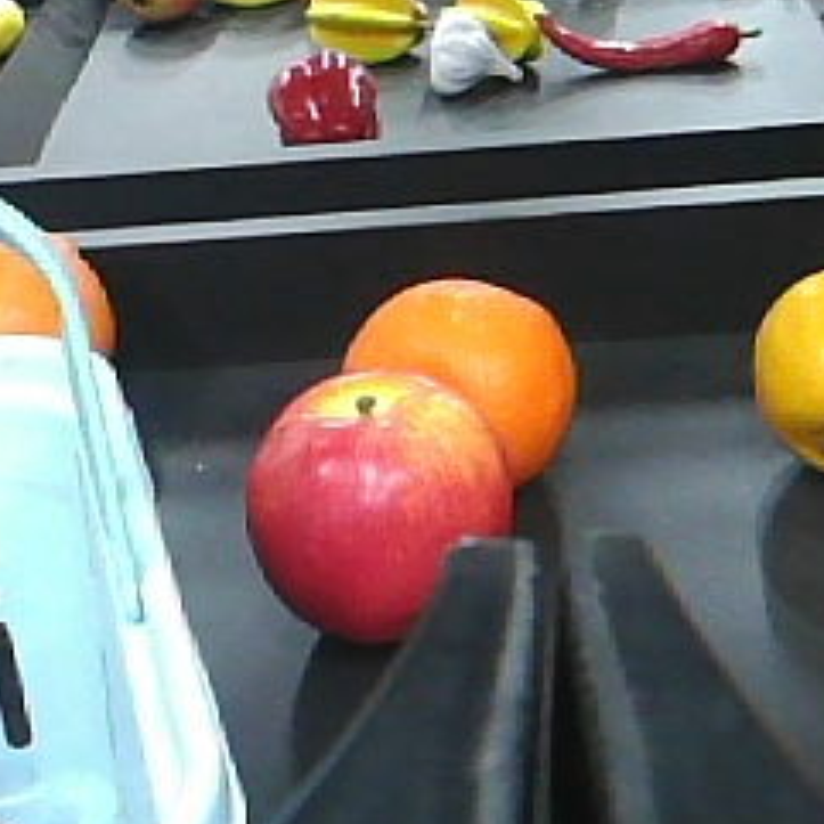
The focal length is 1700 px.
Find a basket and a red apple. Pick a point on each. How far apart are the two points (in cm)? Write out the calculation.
Basket: pixel (46, 685), depth ≈ 53.2 cm
Red apple: pixel (374, 473), depth ≈ 58.3 cm
Difference in the image plane ≈ 11.3 cm
Depth difference = 58.3 - 53.2 = 5.1 cm
Distance = √(difference in the image plane² + depth difference²) = √(11.3² + 5.1²) = 12.4 cm
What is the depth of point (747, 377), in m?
0.793
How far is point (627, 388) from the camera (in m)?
0.798
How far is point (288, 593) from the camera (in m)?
0.595
